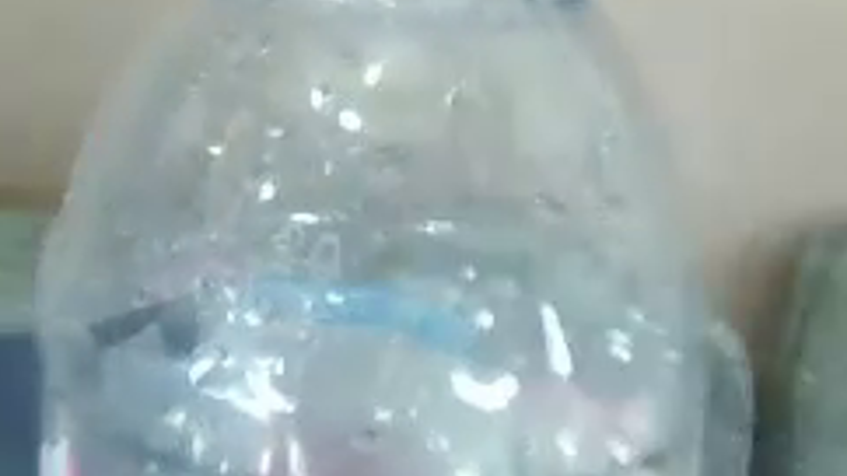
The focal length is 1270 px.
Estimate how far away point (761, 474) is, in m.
0.367
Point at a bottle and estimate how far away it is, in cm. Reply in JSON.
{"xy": [369, 309], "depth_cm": 9.0}
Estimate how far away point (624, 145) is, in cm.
10.0
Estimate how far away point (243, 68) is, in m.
0.097
